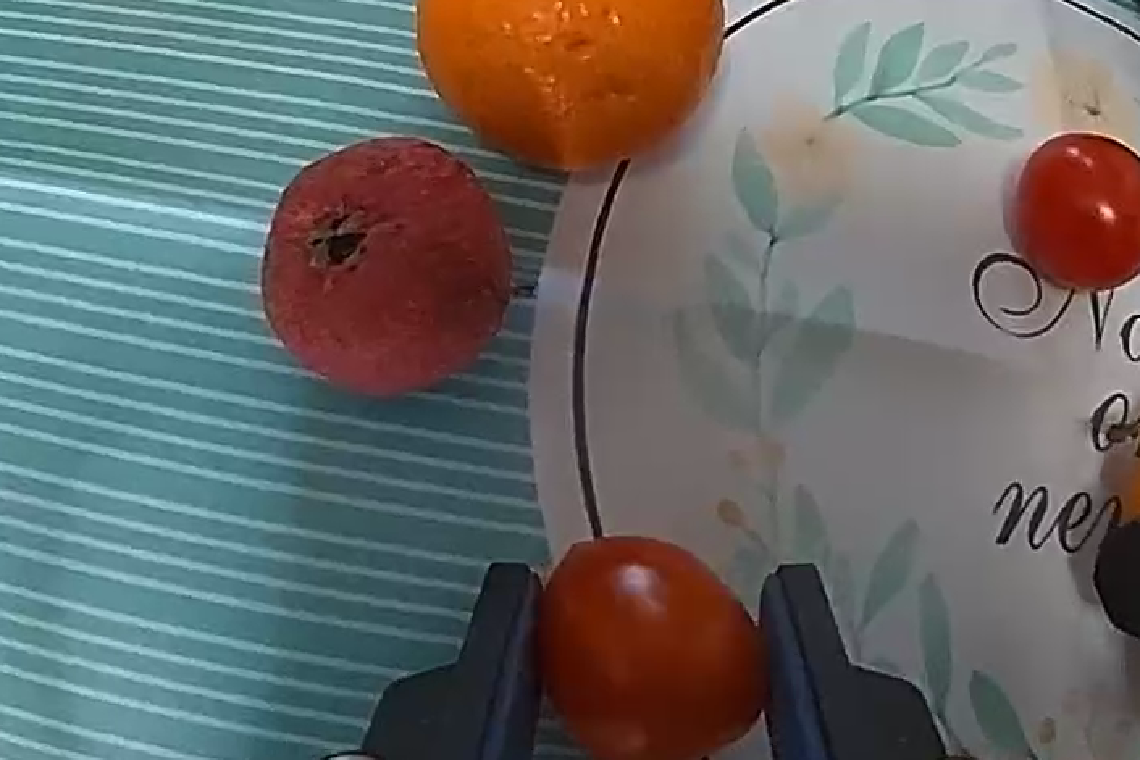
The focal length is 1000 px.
### If the red fruit seen at x=385, y=247 and the red tomato seen at x=654, y=668 traded places in a tray, with the red fruit seen at x=385, y=247 moving to where the red tomato seen at x=654, y=668 is, which way in the image would the red fruit seen at x=385, y=247 move, right or left?
Right

### Seen by the camera, which item is not farther right, the red fruit seen at x=385, y=247 or the red tomato seen at x=654, y=668?
The red fruit

